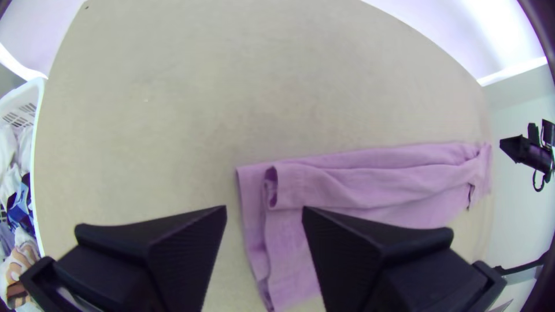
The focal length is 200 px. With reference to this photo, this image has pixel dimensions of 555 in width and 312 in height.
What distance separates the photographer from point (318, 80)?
0.193 metres

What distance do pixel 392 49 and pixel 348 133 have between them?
0.190 metres

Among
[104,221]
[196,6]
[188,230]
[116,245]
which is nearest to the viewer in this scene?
[116,245]

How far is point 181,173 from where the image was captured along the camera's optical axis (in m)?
0.160

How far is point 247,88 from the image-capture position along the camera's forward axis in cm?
17.8

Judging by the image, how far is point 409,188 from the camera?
0.629 ft

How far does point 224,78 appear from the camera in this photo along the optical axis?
17.4 cm

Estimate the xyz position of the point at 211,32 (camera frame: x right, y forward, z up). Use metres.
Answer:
(-0.055, 0.176, 0.135)

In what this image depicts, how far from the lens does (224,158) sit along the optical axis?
0.554 feet

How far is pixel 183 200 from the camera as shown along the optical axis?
0.521 ft

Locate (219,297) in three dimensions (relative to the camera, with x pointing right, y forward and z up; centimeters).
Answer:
(-4.2, 15.6, -13.3)

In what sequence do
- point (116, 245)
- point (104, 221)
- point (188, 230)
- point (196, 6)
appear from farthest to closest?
point (196, 6) → point (104, 221) → point (188, 230) → point (116, 245)

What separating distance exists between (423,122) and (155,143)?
0.347 meters

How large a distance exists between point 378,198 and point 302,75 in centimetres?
15.1

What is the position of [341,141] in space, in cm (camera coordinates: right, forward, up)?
(8.0, 19.2, 1.8)

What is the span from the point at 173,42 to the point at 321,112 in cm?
17.2

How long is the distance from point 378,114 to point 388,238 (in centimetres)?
20.5

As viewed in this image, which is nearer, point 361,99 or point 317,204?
point 317,204

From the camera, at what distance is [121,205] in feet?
0.479

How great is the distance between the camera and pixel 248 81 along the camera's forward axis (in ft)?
0.586

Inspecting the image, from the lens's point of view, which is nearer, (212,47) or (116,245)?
(116,245)

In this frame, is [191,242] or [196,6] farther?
[196,6]

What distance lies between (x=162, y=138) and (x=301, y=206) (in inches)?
5.41
